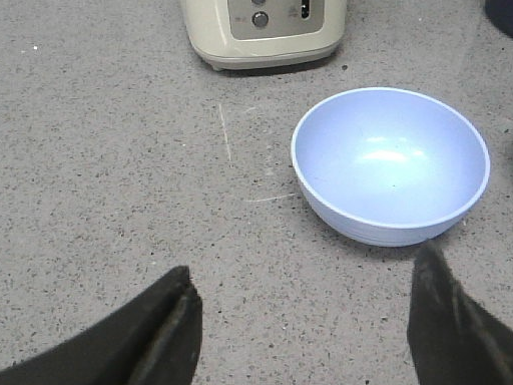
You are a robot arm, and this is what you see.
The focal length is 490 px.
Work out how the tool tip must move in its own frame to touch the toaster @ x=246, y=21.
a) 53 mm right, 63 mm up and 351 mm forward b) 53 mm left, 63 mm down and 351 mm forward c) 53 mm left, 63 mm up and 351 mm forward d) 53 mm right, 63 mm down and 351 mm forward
c

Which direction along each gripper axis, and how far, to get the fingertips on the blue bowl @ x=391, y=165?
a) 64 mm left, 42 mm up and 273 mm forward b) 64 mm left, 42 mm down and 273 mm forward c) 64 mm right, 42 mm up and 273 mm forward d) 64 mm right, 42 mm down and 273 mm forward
d

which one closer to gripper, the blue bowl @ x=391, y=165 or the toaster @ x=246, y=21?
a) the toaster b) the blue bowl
b

